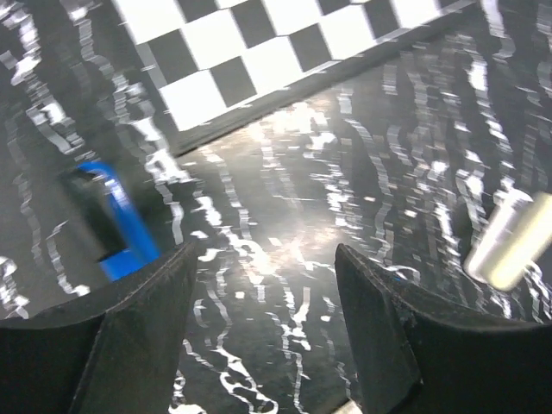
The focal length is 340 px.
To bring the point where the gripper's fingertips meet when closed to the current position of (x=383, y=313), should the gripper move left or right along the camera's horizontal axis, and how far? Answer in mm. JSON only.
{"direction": "right", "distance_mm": 32}

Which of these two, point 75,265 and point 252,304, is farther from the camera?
point 252,304

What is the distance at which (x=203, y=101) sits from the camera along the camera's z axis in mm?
269

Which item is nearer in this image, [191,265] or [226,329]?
[191,265]

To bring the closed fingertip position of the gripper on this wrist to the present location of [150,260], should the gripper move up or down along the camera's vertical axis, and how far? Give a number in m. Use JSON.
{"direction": "down", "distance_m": 0.023}

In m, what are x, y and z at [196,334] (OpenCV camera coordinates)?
(-0.068, 0.115, 0.311)

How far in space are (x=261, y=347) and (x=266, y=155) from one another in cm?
18.3

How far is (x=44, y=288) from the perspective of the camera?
0.279 meters

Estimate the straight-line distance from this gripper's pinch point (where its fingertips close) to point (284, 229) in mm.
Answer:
168

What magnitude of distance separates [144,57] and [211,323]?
9.15 inches

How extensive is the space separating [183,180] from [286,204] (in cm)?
9.5

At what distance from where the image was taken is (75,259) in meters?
0.282

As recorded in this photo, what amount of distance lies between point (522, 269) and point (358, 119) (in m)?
0.220

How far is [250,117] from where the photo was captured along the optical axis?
0.279m

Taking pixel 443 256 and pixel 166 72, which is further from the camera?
pixel 443 256

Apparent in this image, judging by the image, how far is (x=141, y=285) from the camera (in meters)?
0.093

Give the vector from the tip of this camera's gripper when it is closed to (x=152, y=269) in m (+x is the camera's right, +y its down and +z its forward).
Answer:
(-0.035, 0.001, -0.042)

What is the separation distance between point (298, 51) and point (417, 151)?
6.09 inches

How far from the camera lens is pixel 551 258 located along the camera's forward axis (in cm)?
38.8

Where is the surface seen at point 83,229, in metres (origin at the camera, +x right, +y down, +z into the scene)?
(-0.130, 0.014, 0.234)

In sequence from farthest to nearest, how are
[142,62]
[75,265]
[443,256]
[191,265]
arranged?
[443,256], [75,265], [142,62], [191,265]

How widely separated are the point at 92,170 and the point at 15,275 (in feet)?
0.360

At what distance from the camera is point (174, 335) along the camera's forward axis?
0.377 feet

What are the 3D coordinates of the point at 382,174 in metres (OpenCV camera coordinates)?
(0.111, -0.034, 0.331)

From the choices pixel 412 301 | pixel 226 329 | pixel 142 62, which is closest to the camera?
pixel 412 301

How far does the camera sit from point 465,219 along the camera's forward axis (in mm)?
357

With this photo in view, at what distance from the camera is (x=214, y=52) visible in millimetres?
266
